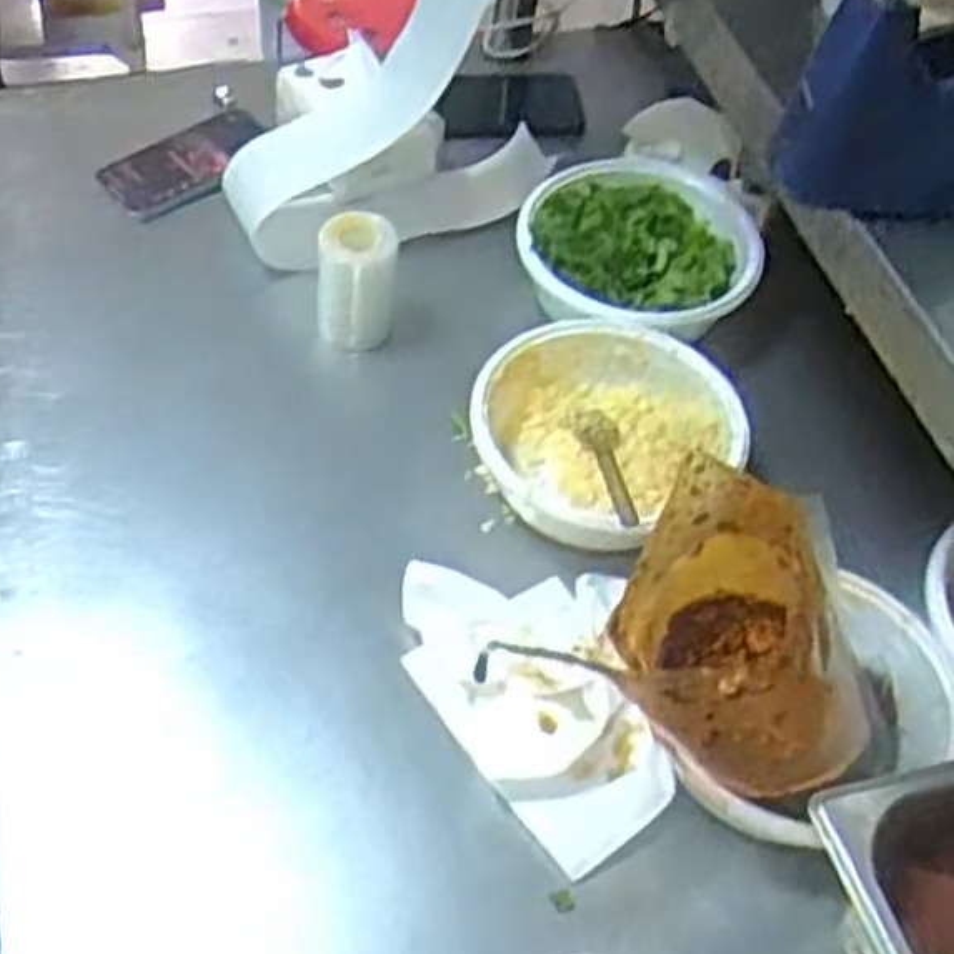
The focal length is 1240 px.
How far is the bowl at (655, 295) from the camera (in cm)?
90.2
